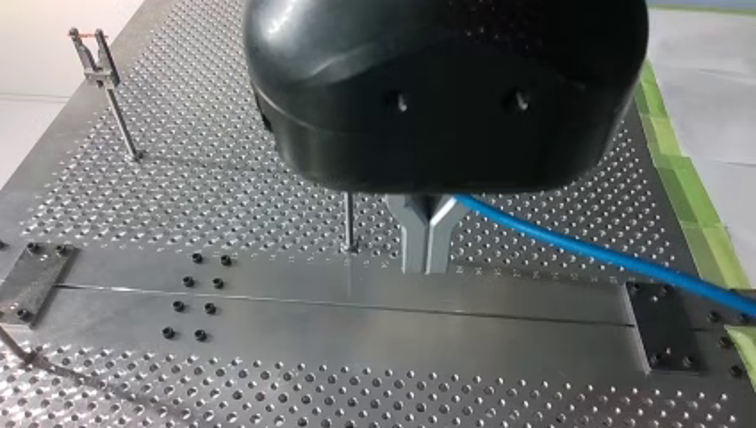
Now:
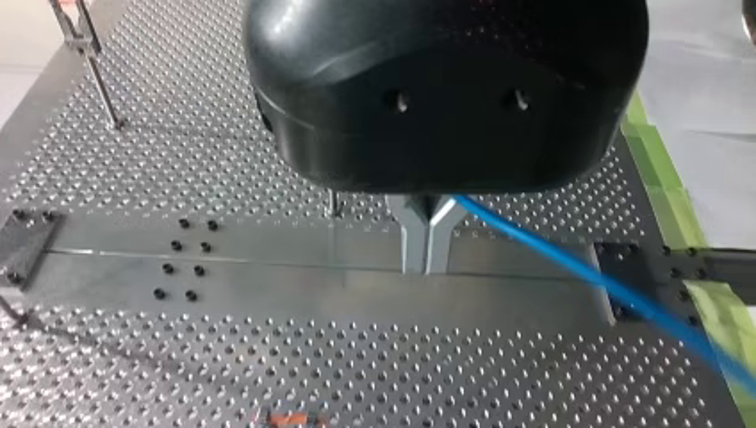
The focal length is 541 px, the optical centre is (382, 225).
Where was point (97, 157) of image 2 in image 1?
[114, 190]
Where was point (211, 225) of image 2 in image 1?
[224, 260]
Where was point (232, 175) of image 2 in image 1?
[248, 208]
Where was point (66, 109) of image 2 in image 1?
[87, 141]
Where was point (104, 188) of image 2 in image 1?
[119, 221]
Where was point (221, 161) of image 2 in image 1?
[238, 194]
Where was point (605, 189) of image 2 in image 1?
[637, 225]
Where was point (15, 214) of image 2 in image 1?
[29, 248]
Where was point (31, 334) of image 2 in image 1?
[36, 374]
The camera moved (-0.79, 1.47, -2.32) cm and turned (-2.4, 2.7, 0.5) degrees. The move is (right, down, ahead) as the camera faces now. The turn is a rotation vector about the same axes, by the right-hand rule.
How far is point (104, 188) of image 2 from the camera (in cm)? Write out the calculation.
Match in image 1: (119, 221)
Lens distortion: small
Without the rotation = (119, 221) rotated by (2.4, -2.7, -0.5) degrees = (86, 200)
Shift in x = 86 − 104 = -18 px
Pixels from centre = 86 − 382 = -296 px
Depth = (focal length × move right − pixels from centre × move ahead) / shift = (541 × (-0.79) − (-296) × (-2.32)) / (-18) = (-427.39 − 686.72) / (-18) = -1114.11 / (-18) = 61.9 cm
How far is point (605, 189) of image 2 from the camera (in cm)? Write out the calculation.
Match in image 1: (637, 225)
Lens distortion: small
Without the rotation = (637, 225) rotated by (2.4, -2.7, -0.5) degrees = (607, 200)
Shift in y = 200 − 189 = 11 px
Pixels from centre = 200 − 225 = -25 px
Depth = (focal length × move down − pixels from centre × move ahead) / shift = (541 × 1.47 − (-25) × (-2.32)) / 11 = (795.27 − 58) / 11 = 737.27 / 11 = 67.0 cm
